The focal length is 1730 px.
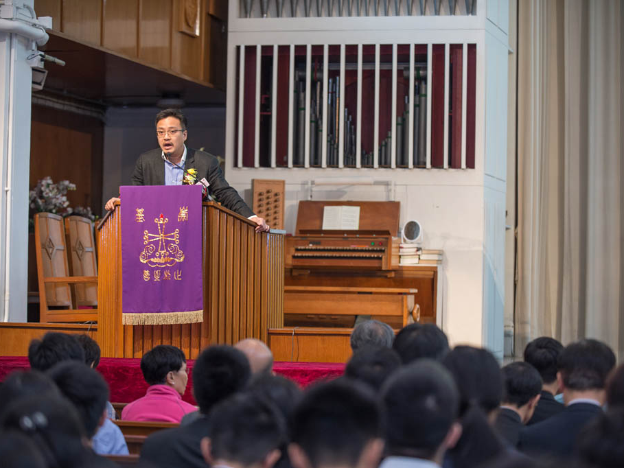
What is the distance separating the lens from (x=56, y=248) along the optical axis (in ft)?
54.1

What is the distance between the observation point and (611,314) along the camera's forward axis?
21022 millimetres

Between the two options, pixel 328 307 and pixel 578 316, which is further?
pixel 578 316

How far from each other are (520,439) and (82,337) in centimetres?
319

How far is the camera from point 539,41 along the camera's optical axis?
72.0 ft

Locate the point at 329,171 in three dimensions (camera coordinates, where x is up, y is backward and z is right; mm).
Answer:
(685, -19059, 197)

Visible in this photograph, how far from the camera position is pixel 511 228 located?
72.7 feet

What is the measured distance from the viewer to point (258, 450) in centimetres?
383

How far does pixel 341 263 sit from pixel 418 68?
112 inches

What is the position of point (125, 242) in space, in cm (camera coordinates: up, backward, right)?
(-5, -1047, -113)

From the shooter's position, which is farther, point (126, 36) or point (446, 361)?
point (126, 36)

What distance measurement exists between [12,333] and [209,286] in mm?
2478

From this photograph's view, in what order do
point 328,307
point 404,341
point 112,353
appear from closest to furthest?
point 404,341
point 112,353
point 328,307

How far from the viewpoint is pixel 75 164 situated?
21.9 meters

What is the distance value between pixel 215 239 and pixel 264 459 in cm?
675

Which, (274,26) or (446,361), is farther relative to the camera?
(274,26)

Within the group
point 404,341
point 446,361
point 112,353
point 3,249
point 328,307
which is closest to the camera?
point 446,361

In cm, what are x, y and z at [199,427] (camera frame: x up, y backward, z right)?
(-57, -505, -33)

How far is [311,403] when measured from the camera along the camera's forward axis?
357 centimetres

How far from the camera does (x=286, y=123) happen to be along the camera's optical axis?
1921 cm

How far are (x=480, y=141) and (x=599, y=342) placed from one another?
1244cm

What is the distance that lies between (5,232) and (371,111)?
22.3 ft

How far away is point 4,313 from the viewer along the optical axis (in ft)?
43.8
